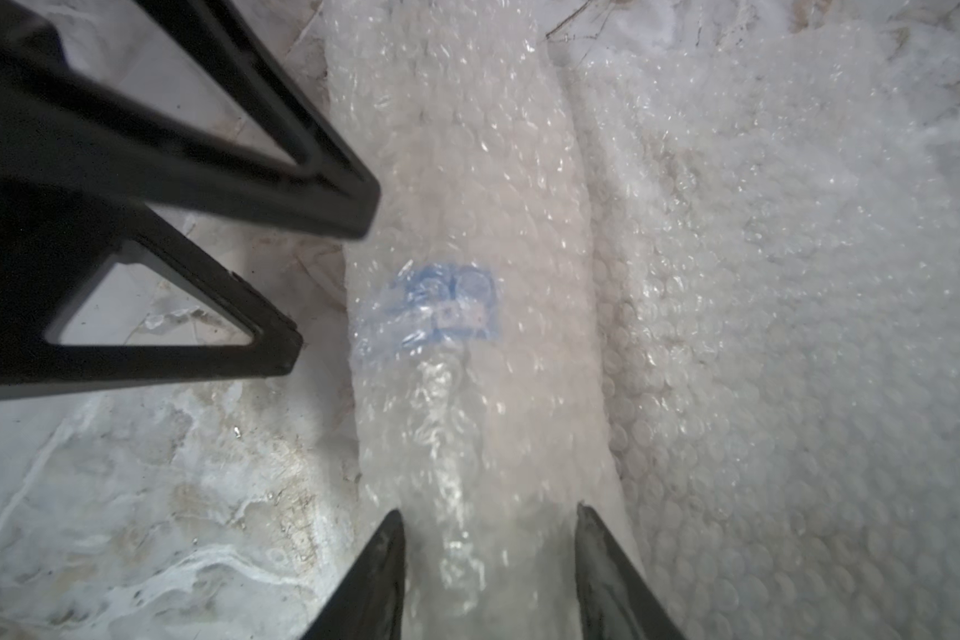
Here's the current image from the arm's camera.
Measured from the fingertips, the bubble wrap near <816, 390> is six inches away.
